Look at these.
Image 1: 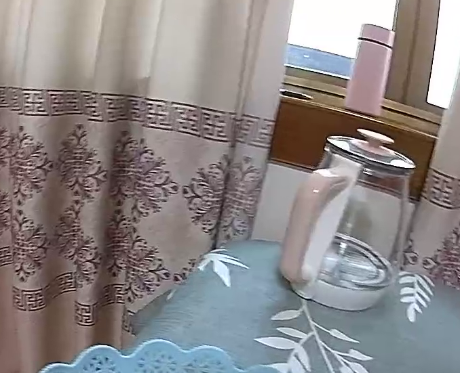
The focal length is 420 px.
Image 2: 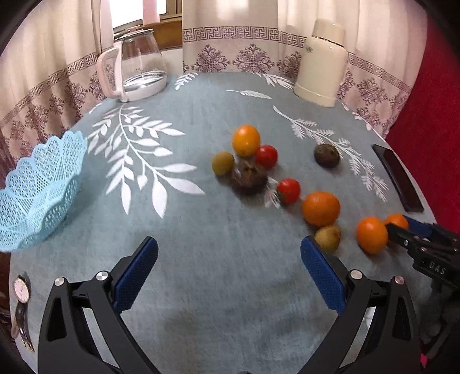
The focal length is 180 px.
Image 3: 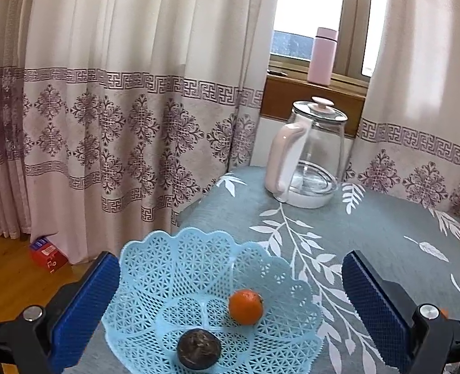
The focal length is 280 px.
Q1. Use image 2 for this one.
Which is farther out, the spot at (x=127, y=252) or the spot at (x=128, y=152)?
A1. spot at (x=128, y=152)

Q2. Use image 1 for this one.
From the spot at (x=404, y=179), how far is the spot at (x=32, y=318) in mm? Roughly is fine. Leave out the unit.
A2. 742

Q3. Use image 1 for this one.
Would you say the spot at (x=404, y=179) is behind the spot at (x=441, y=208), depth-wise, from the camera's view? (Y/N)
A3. N

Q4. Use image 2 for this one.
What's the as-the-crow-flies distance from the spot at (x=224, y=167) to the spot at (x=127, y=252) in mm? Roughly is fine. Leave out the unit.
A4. 134

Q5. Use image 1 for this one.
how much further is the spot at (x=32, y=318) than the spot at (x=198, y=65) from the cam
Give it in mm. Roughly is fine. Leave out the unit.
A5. 116

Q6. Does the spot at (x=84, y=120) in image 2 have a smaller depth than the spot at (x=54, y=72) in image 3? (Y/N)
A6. Y

